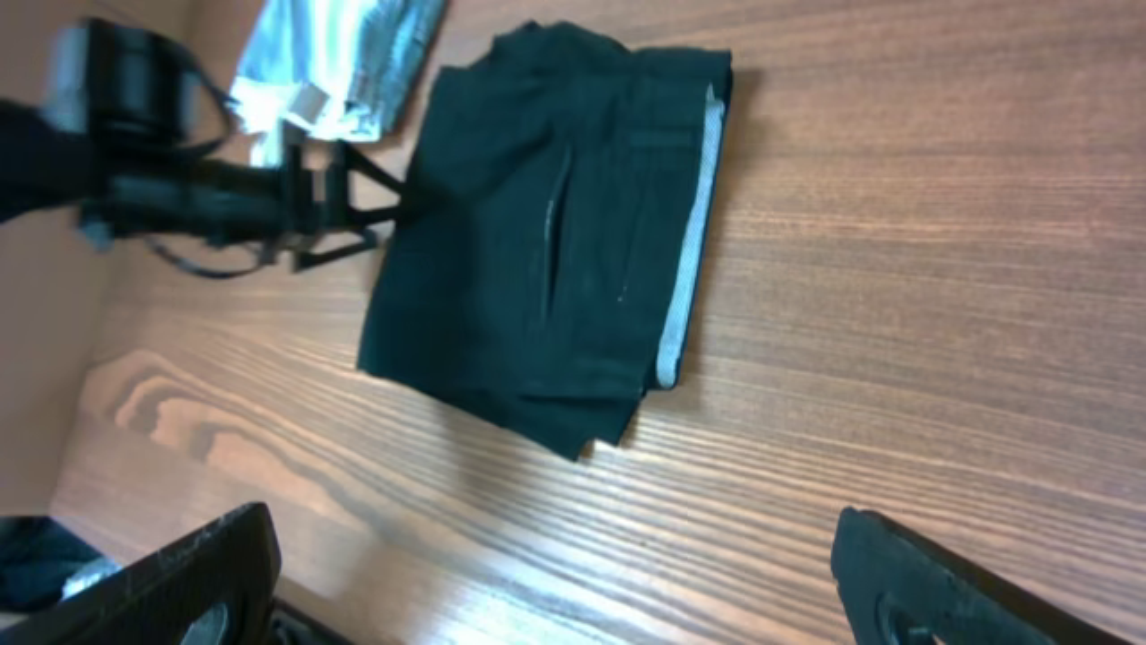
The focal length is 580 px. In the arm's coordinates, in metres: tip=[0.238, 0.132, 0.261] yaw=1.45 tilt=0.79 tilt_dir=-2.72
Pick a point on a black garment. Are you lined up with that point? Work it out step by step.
Black garment: at (530, 271)
Where the gripper would land if lowered straight down: (790, 480)
Error right in the picture ≈ -0.164 m
Error up in the picture ≈ 0.143 m
Picture right, in the arm's axes = (cos(yaw), sin(yaw)) = (cos(1.45), sin(1.45)) = (0.121, 0.993)
Picture up, in the arm's axes = (-sin(yaw), cos(yaw)) = (-0.993, 0.121)
Move = error right × picture right + error up × picture up = -0.164 × (0.121, 0.993) + 0.143 × (-0.993, 0.121) = (-0.162, -0.146) m
Goal = tip + move = (0.238, 0.132) + (-0.162, -0.146) = (0.076, -0.014) m
Length of the move = √((-0.162)² + (-0.146)²) = 0.218 m
Lined up (within 0.02 m)? 0.218 ≥ 0.02, so no
